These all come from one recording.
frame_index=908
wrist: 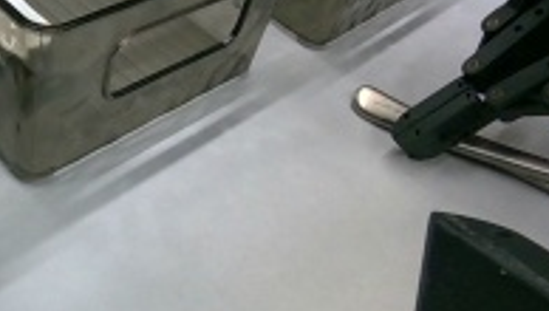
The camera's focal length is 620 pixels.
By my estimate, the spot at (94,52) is 21.1 centimeters from the camera.
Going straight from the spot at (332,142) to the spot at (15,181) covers 15.7 centimeters.
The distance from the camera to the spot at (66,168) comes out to 24.8 centimeters.
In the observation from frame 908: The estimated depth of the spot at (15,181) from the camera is 23.4 centimeters.
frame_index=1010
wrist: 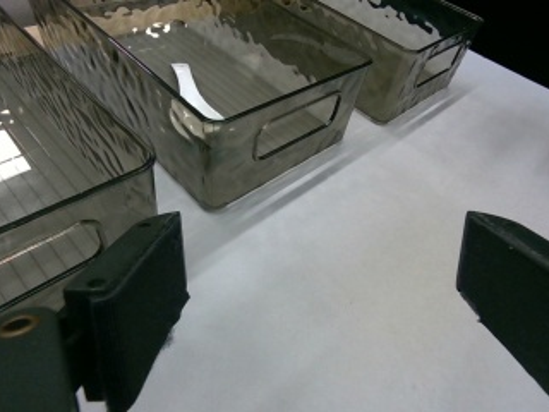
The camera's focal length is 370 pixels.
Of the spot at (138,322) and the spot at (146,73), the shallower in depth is the spot at (138,322).
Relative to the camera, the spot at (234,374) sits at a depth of 19.0 centimeters.
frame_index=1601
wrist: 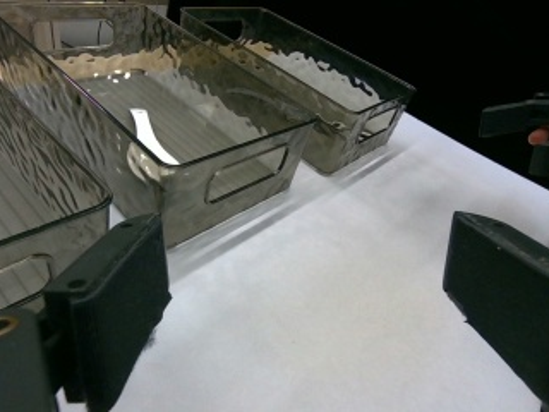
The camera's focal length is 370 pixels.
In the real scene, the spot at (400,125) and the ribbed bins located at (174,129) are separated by 33.1 centimeters, point to point.
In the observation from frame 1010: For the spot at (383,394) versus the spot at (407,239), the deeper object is the spot at (407,239).
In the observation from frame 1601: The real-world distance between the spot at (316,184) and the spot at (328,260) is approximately 9.9 centimeters.
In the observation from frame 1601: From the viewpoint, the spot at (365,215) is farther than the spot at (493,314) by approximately 27.9 centimeters.
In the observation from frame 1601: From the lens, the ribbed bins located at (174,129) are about 37.9 centimeters away.
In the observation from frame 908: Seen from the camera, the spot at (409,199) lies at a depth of 30.9 centimeters.
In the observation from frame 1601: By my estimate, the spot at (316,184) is 37.5 centimeters from the camera.
